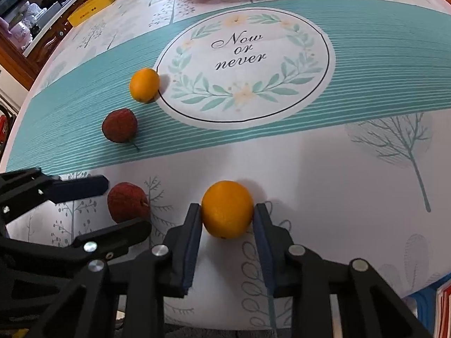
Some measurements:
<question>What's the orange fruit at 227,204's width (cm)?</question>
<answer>2.9</answer>
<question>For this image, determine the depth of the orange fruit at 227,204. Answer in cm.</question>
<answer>11.4</answer>
